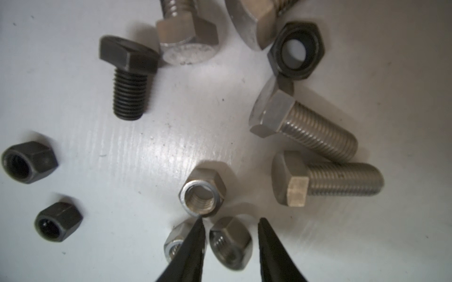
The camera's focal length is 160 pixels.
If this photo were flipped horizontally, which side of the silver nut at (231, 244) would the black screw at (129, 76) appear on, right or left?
right
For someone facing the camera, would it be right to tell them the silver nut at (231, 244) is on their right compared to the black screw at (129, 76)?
no
